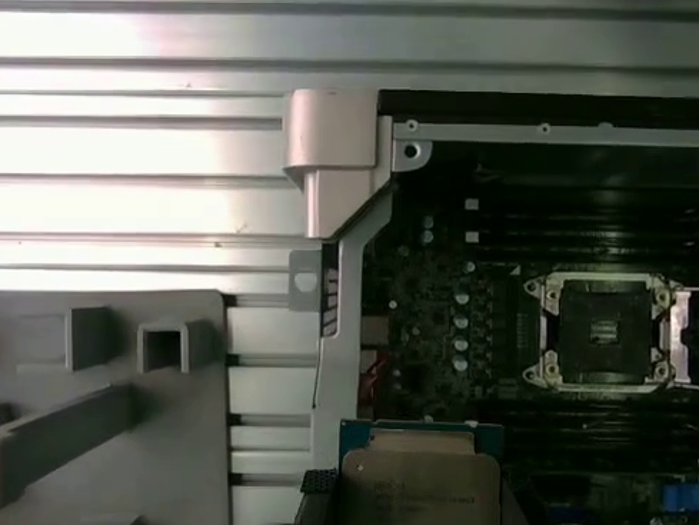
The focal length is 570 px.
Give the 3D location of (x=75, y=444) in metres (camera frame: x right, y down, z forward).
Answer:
(-0.148, 0.098, 0.312)

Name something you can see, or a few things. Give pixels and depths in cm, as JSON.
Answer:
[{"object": "cpu", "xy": [416, 522], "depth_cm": 14.9}]

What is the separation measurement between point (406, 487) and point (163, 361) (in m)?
0.247

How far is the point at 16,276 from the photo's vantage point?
15.59 inches

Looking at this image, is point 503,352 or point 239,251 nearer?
point 503,352

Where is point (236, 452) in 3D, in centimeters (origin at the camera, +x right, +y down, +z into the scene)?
(-7.5, 12.7, 38.1)

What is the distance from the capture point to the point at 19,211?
398 millimetres

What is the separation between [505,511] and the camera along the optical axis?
0.467ft

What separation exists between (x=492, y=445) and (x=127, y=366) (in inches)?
11.49

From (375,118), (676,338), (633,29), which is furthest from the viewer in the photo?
(633,29)

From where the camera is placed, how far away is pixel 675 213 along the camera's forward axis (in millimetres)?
346

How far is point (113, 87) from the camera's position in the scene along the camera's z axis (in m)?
0.398

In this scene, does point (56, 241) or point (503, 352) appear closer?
point (503, 352)

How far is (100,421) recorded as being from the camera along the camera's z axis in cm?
34.3

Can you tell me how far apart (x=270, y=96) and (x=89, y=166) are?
13.2cm

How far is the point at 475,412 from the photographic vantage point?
1.152 feet

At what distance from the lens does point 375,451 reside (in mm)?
151

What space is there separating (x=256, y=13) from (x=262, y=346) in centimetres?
22.7
